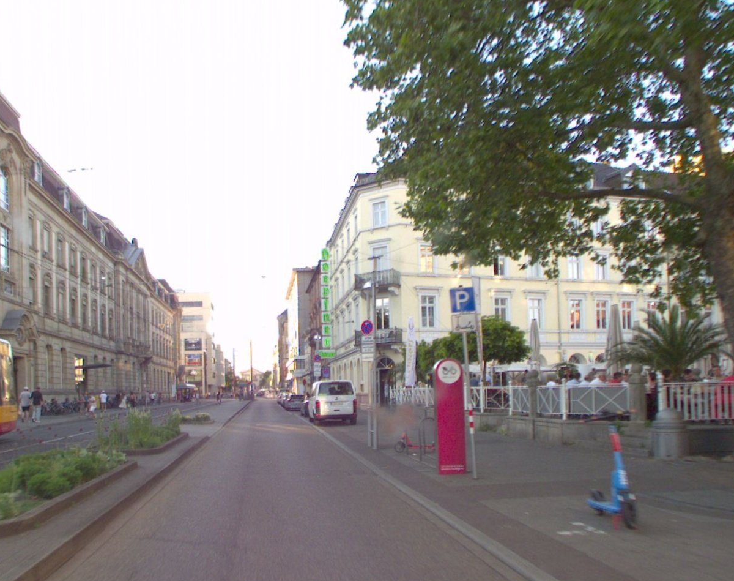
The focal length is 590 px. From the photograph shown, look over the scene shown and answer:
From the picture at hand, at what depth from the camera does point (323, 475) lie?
1041 centimetres

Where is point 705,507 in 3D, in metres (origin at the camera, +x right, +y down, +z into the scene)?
(3.87, 2.54, 7.50)

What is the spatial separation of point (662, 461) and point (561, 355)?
36.6 m

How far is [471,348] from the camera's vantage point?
886 inches

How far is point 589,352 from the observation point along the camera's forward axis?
156 ft

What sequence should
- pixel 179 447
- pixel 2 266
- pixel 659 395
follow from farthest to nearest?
pixel 2 266, pixel 659 395, pixel 179 447

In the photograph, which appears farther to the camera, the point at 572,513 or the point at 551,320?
the point at 551,320

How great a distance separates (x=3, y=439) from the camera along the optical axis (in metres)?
16.9

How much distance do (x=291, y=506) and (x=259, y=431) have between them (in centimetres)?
1471

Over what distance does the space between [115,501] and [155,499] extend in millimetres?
995

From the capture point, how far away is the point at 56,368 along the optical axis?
44.3 m

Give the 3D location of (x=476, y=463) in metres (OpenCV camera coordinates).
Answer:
(2.04, 3.31, 11.70)

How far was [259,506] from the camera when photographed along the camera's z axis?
290 inches

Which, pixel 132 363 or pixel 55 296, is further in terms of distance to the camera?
pixel 132 363

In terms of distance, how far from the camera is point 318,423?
84.5 ft

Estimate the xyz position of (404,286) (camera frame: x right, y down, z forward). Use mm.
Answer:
(2150, -130, 41845)

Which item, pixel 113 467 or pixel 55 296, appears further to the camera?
pixel 55 296

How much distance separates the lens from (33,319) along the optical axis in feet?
120

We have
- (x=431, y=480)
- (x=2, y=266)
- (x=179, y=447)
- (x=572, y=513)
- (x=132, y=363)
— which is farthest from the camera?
(x=132, y=363)

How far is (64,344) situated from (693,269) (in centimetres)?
4529

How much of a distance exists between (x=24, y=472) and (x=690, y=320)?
21425 mm

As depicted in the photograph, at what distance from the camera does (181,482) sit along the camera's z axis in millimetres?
9128

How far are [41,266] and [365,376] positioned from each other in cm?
2617
